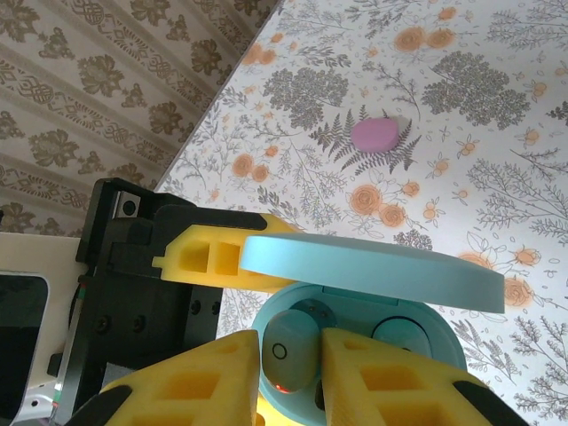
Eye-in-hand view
From the camera's view, the small purple disc is located, with respect to the hand, on the right.
the depth move for the small purple disc to reach the earbud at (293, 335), relative to the camera, is closer
The earbud is the target; the vertical direction the small purple disc needs to travel in the image is down.
